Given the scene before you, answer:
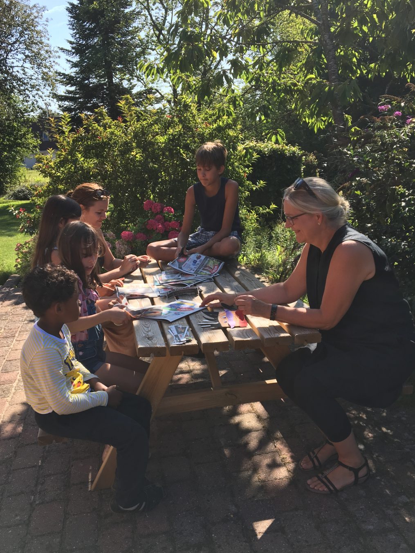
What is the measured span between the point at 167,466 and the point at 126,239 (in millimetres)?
3884

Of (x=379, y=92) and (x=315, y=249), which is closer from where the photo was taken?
(x=315, y=249)

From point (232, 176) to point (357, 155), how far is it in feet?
9.71

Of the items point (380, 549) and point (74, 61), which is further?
point (74, 61)

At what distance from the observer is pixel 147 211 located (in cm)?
727

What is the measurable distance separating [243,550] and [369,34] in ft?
18.1

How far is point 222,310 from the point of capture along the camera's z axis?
112 inches

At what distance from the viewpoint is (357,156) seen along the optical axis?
179 inches

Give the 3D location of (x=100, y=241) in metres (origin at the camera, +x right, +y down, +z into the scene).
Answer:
(-0.82, -0.26, 3.68)

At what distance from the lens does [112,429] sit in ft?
7.51

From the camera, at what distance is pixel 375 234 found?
4.12m

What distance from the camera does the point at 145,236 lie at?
6593 mm

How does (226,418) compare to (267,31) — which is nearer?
(226,418)

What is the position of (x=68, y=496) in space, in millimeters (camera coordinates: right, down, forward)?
(-780, 1237, 2647)

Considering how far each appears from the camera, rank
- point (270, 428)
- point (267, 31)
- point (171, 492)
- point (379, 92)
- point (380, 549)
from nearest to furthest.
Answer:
1. point (380, 549)
2. point (171, 492)
3. point (270, 428)
4. point (267, 31)
5. point (379, 92)

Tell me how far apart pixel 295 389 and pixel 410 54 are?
4.25m

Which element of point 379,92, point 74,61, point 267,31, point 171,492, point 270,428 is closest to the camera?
point 171,492

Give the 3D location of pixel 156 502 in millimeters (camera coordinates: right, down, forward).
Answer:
(-274, 1216, 2518)

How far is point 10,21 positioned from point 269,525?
903 inches

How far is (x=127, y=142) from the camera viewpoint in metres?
7.13

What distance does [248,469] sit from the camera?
282 cm

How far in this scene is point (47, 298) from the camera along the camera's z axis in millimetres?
2186

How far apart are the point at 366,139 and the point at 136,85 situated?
2091 cm
